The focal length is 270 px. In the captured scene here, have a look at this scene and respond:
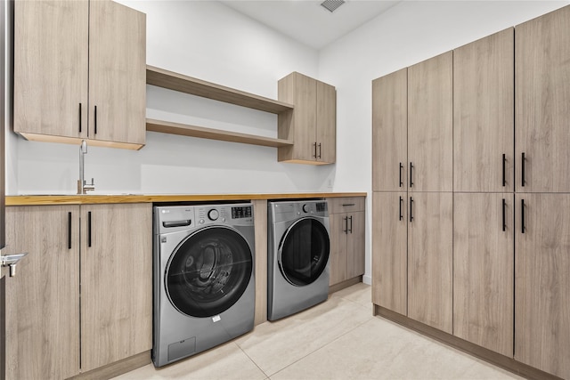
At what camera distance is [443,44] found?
248 centimetres

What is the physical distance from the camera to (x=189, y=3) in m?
2.52

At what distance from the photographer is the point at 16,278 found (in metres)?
1.25

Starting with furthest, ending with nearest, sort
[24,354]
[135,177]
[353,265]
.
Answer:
[353,265]
[135,177]
[24,354]

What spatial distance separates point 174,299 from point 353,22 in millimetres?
3332

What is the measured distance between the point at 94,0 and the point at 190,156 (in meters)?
1.26

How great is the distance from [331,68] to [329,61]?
0.10 m

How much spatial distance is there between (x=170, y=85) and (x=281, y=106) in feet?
3.69

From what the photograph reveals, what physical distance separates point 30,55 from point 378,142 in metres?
2.42

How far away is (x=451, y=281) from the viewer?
71.8 inches

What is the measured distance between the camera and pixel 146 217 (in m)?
1.58

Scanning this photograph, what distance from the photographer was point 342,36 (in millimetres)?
3340

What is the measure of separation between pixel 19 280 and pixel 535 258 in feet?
8.74

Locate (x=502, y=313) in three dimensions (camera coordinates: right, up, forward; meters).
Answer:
(1.30, -0.74, 1.59)

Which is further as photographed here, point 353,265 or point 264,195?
point 353,265

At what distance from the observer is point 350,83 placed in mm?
3256

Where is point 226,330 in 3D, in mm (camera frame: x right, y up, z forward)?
(-400, -964, 1824)

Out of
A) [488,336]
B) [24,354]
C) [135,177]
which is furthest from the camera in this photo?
[135,177]

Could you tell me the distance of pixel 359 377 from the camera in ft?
5.07

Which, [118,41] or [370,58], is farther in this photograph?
[370,58]

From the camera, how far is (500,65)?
1606mm

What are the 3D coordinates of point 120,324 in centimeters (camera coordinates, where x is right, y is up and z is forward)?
(-92, -76, 150)

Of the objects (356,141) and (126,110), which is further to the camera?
(356,141)
